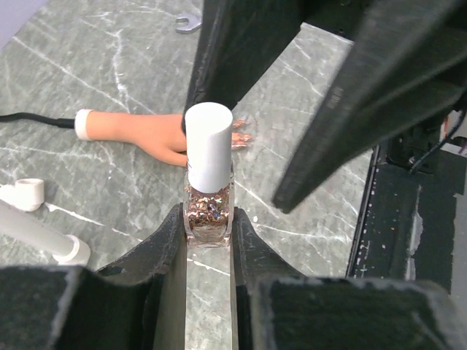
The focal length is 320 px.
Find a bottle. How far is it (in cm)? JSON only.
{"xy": [209, 176], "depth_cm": 10.8}
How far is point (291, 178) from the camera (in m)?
0.098
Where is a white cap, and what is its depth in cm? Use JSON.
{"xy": [209, 118], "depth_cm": 9.9}
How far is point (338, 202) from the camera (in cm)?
45.1
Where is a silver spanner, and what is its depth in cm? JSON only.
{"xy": [187, 18], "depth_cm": 62.4}
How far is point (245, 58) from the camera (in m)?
0.122
